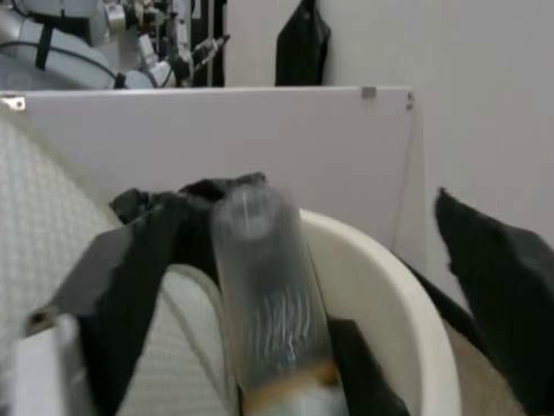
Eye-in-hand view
At what distance from the camera does the spot at pixel (49,71) appear? Round it.
31 inches
At what distance from the camera does the spot at pixel (372,214) appear? Round it.
37 inches
At what distance from the camera does the spot at pixel (113,16) appear? Round it.
45 inches
At what distance from the camera does the spot at pixel (209,7) appear? Round it.
82 inches
At what distance from the camera does the spot at pixel (38,40) appear? Round it.
30 inches
